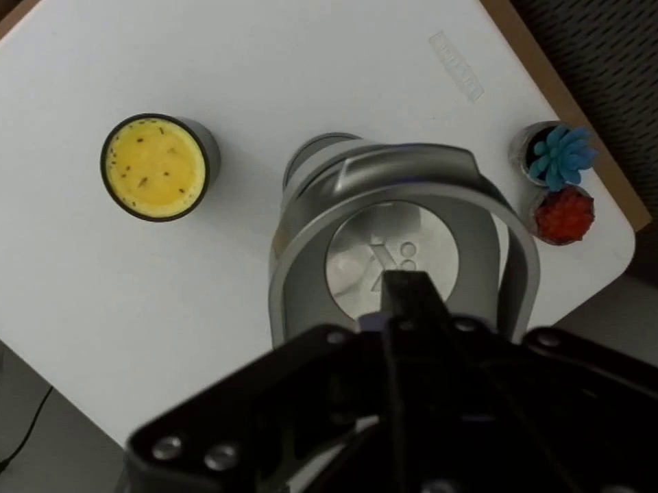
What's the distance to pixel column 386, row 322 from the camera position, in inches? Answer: Roughly 5.2 in.
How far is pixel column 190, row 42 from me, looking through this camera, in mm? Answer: Roughly 487 mm.
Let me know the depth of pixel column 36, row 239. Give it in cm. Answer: Roughly 53.2 cm.
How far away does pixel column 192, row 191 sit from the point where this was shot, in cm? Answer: Roughly 43.2 cm.
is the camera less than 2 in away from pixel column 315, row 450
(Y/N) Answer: N.
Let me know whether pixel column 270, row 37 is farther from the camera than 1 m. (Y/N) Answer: N.
